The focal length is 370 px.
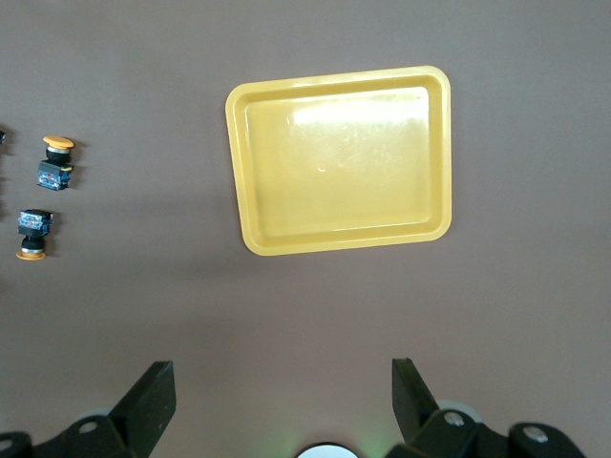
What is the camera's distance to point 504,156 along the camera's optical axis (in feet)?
1.915

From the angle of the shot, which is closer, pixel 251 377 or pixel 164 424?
pixel 164 424

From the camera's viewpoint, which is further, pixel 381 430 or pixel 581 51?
pixel 381 430

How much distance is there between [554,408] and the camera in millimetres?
686

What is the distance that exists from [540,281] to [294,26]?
1.901 feet

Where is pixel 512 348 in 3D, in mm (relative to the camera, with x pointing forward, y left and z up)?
(658, -367, -213)

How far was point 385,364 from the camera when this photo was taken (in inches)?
26.19

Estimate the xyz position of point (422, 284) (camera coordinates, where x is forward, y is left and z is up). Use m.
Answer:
(0.633, -0.197, -0.093)

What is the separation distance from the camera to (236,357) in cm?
66.3

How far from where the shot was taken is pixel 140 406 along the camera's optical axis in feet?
0.390

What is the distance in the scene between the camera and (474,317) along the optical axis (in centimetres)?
64.5

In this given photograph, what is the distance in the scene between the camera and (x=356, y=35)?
1.791 ft

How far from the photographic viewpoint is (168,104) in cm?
56.9

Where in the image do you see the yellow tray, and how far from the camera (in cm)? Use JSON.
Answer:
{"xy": [243, 219], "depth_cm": 58.7}

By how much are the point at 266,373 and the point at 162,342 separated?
19.5 cm

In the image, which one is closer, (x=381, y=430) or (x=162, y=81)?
(x=162, y=81)

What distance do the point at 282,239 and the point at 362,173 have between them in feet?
0.556

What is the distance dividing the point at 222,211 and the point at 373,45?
346 mm
